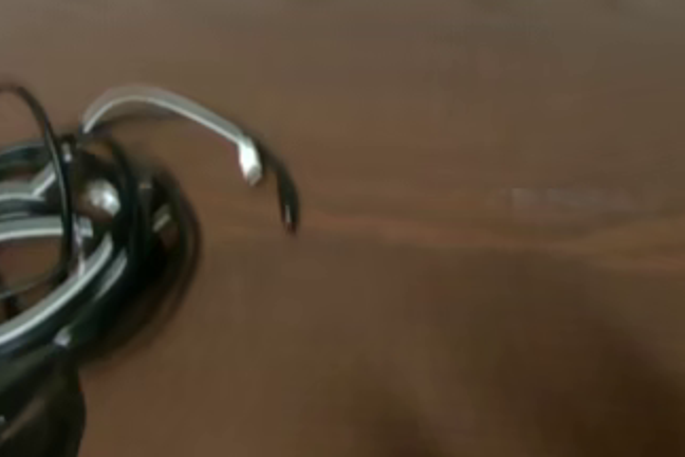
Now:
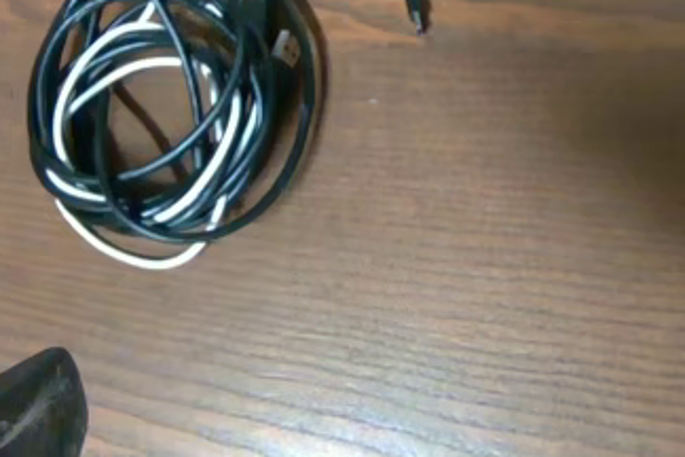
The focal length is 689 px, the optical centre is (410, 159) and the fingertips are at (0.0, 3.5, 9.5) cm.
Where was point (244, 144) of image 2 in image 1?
[105, 286]
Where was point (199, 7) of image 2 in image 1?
[93, 189]
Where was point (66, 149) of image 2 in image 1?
out of view
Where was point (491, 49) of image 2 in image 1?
[350, 246]
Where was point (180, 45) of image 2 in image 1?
[66, 205]
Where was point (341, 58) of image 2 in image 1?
[214, 250]
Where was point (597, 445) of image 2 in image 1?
out of view
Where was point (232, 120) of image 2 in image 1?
[100, 259]
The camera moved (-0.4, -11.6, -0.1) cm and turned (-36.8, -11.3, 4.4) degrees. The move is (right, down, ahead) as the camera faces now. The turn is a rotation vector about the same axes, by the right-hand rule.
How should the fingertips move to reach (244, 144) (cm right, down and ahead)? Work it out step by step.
Match in image 1: (105, 286)
Lens distortion: small
With the camera's turn undone = (105, 286) rotated by (36.8, 11.3, -4.4) degrees = (235, -157)
Disparity in y = -157 - 144 = -301 px
Pixels from centre = -157 - 159 = -316 px
Depth = (focal length · move down - pixels from centre · move ahead) / disparity = (689 · (-11.6) - (-316) · (-0.1)) / (-301) = (-7992.4 - 31.6) / (-301) = -8024 / (-301) = 26.7 cm
Right of the camera = (x - centre x) · depth / focal length = (244 - 410) · 26.7 / 689 = -6.4 cm
Down from the camera = (y - centre y) · depth / focal length = (144 - 159) · 26.7 / 689 = -0.6 cm
Offset = (right, down, depth) - fingertips = (-6.4, -0.6, 26.7) - (0.0, 3.5, 9.5) = (-6.4, -4.1, 17.2) cm
Between the fingers? no
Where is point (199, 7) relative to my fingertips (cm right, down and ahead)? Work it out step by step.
Match in image 1: (93, 189)
Lens distortion: small
With the camera's turn undone = (93, 189) rotated by (36.8, 11.3, -4.4) degrees = (192, -270)
Disparity in y = -270 - 7 = -277 px
Pixels from centre = -270 - 159 = -429 px
Depth = (focal length · move down - pixels from centre · move ahead) / disparity = (689 · (-11.6) - (-429) · (-0.1)) / (-277) = (-7992.4 - 42.9) / (-277) = -8035.3 / (-277) = 29.0 cm
Right of the camera = (x - centre x) · depth / focal length = (199 - 410) · 29.0 / 689 = -8.9 cm
Down from the camera = (y - centre y) · depth / focal length = (7 - 159) · 29.0 / 689 = -6.4 cm
Offset = (right, down, depth) - fingertips = (-8.9, -6.4, 29.0) - (0.0, 3.5, 9.5) = (-8.9, -9.9, 19.5) cm
Between the fingers? no
